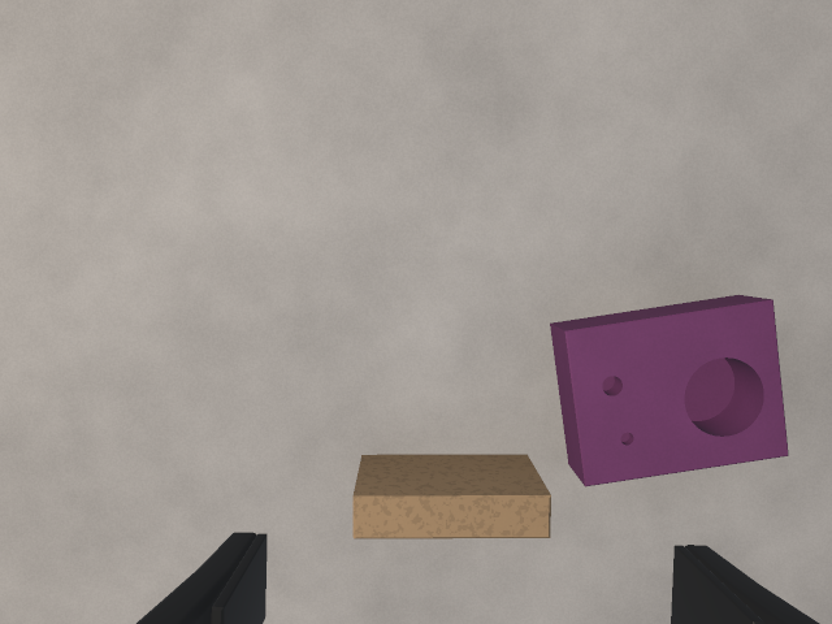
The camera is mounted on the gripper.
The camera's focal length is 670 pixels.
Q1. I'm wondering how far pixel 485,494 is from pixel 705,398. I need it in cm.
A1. 9.4

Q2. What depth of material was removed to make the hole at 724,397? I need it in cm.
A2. 2.0

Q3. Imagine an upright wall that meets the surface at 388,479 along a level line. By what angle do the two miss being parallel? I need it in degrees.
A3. 0

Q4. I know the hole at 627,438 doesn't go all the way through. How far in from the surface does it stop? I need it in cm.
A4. 0.4

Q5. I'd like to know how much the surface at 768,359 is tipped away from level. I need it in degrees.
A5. 0

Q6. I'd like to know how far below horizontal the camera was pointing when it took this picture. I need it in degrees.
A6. 85

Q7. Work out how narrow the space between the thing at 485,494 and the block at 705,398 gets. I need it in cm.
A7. 1.5

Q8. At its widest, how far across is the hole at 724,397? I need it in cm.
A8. 2.6

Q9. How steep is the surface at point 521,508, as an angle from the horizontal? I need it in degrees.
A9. 0

